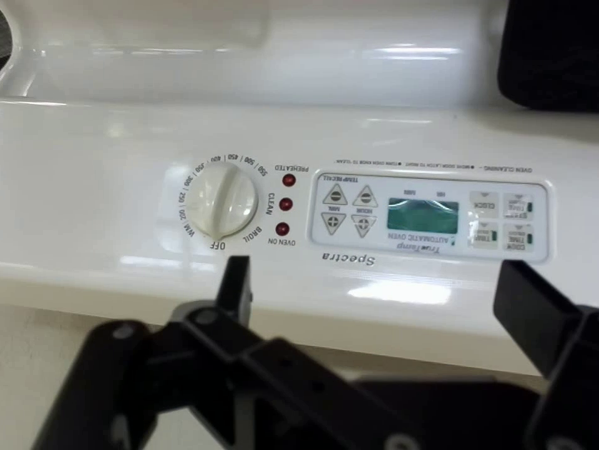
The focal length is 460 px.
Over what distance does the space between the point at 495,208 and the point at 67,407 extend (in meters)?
0.27

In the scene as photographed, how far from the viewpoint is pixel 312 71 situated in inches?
16.90

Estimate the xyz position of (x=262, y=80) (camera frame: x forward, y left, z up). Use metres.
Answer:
(0.438, 0.035, 0.138)

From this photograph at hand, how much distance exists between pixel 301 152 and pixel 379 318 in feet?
0.41

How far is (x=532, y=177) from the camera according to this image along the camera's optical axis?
29.2 cm

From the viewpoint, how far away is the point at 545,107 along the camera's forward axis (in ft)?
0.97

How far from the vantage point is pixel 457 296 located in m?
0.28

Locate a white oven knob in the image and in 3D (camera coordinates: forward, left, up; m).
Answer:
[223,198], at (0.303, 0.051, 0.018)

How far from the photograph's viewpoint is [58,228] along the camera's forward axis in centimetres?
33.9

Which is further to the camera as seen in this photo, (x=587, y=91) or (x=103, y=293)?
(x=103, y=293)

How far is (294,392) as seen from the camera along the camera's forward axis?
0.08m

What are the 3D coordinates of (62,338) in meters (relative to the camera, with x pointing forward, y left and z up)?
(0.518, 0.273, -0.130)

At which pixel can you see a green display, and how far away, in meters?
[423, 217], 0.297 meters

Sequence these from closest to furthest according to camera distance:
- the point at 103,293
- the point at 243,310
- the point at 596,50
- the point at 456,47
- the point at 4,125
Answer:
1. the point at 243,310
2. the point at 596,50
3. the point at 103,293
4. the point at 4,125
5. the point at 456,47

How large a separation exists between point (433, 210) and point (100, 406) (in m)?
0.25

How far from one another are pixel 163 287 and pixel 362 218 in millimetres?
144

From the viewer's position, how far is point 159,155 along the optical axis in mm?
339

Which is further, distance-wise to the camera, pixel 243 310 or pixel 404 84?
pixel 404 84

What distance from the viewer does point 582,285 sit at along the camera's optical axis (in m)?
0.27
